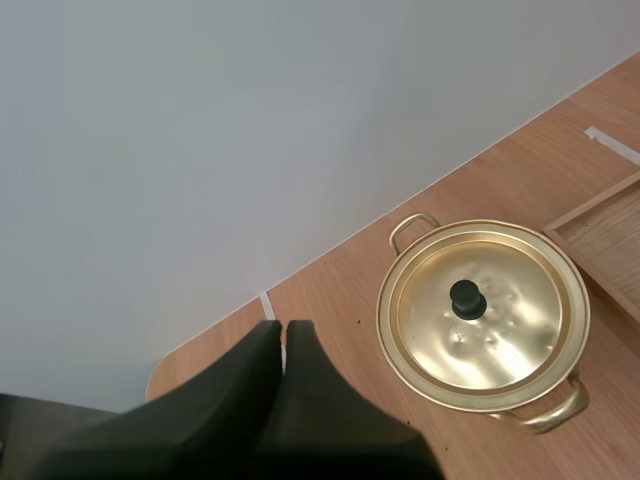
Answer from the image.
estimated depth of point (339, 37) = 342 mm
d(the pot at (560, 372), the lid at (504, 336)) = 44 mm
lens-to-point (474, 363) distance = 304 mm
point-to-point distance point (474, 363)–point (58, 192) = 390 mm
